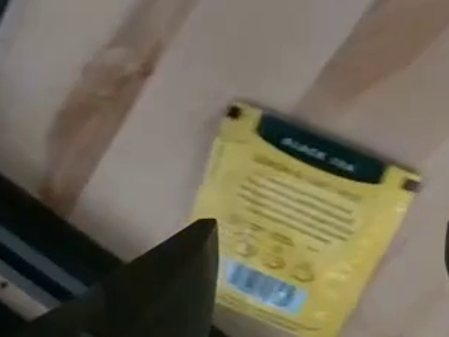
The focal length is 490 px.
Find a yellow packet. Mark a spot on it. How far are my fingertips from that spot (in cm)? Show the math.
Where the fingertips would meet: pixel (343, 245), depth ≈ 10.9 cm
Yellow packet: pixel (307, 201), depth ≈ 16.1 cm
Forward = object depth - fingertip depth = 16.1 - 10.9 = 5.2 cm
Right of the fingertips ≈ -0.7 cm
Down from the fingertips ≈ -0.6 cm
Total distance = √(forward² + right² + down²) = √(5.2² + (-0.7)² + (-0.6)²) = 5.3 cm
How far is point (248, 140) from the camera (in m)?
0.16
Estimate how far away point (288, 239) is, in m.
0.17
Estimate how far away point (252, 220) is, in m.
0.17
